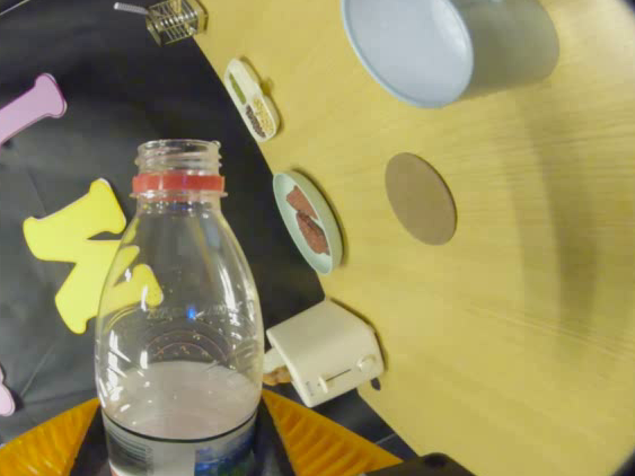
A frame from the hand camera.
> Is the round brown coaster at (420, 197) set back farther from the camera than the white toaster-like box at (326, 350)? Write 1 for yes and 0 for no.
0
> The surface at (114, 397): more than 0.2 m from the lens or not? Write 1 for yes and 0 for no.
0
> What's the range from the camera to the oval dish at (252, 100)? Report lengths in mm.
600 mm
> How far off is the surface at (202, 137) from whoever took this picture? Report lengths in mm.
773 mm
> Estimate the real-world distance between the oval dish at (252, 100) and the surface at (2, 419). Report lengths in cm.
127.2 cm
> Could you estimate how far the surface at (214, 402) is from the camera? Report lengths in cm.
9.6 cm
